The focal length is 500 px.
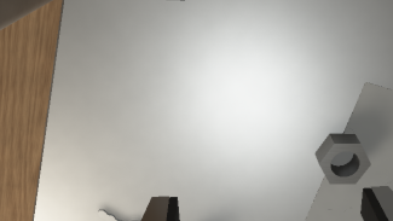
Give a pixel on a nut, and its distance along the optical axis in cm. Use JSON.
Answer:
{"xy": [347, 169], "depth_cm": 43.0}

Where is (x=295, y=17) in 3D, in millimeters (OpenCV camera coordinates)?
(78, -73, 395)

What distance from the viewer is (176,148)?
1.445ft

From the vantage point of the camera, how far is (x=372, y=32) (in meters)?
0.396

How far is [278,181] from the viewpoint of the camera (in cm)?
44.9

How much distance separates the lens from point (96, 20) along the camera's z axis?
40.2cm

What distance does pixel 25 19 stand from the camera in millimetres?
1165

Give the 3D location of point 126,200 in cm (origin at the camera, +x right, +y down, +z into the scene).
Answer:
(-6.3, 8.2, 46.2)

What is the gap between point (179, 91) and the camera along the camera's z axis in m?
0.421

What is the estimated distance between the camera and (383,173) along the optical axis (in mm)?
441

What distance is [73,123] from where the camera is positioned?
43.6cm
